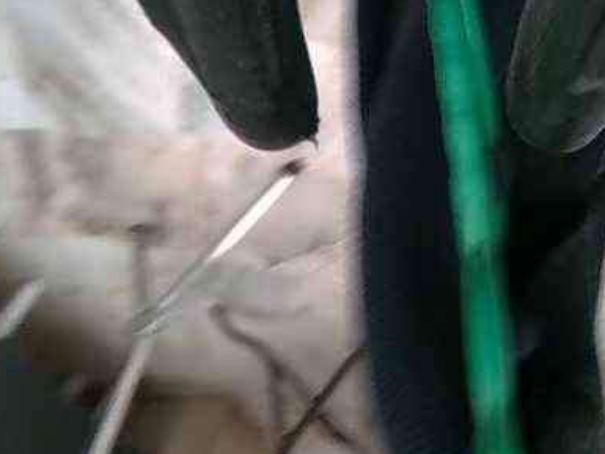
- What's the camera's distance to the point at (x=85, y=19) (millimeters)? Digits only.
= 1001
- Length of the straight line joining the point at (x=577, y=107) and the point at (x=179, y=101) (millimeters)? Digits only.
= 1034
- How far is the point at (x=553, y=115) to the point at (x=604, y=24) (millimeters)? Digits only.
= 20
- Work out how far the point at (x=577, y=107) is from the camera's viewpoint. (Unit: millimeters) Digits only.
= 78
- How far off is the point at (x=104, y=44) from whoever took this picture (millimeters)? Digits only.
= 1023
